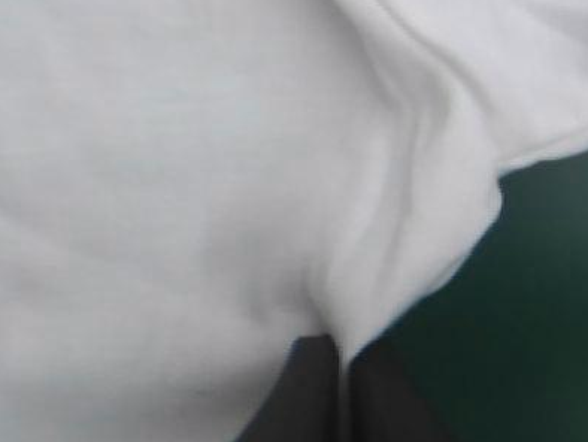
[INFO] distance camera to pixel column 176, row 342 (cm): 15.0
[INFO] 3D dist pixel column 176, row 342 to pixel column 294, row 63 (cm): 6.1
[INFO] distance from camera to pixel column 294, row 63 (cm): 14.5
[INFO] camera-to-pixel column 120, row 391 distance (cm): 15.3
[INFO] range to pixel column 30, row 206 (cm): 15.3
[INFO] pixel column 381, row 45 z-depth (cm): 13.7
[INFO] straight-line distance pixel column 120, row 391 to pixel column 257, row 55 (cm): 7.3
